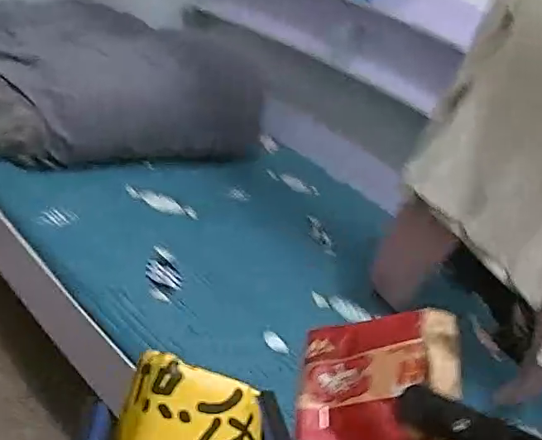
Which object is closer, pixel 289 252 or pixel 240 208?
pixel 289 252

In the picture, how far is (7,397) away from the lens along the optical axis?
1.017 m

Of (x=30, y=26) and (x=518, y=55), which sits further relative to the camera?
(x=30, y=26)

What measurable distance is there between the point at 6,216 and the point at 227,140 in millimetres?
747

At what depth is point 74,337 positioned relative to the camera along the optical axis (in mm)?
848

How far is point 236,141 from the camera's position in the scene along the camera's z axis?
157.0 cm

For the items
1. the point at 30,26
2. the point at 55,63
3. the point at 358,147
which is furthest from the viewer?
the point at 358,147

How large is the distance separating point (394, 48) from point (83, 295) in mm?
1312

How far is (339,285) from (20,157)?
802 mm

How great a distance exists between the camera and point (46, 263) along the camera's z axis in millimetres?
878

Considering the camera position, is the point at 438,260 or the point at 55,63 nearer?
the point at 438,260

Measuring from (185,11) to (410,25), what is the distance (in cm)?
100.3

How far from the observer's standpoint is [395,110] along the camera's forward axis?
170.8 centimetres

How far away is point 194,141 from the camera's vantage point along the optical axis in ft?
4.698

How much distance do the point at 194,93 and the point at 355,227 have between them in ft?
2.006

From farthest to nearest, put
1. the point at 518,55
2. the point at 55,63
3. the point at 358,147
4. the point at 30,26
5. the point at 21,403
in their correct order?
the point at 358,147, the point at 30,26, the point at 55,63, the point at 21,403, the point at 518,55

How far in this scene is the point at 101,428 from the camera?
0.095m

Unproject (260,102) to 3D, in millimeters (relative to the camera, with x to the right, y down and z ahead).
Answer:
(-26, -377, 1603)

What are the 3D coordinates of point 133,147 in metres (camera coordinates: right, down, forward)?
(-0.350, -0.192, 1.280)

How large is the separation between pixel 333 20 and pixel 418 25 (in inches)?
13.32

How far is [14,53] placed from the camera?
113.0 centimetres

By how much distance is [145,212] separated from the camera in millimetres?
1132

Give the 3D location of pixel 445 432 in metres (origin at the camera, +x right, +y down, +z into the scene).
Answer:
(0.080, 0.089, 0.200)
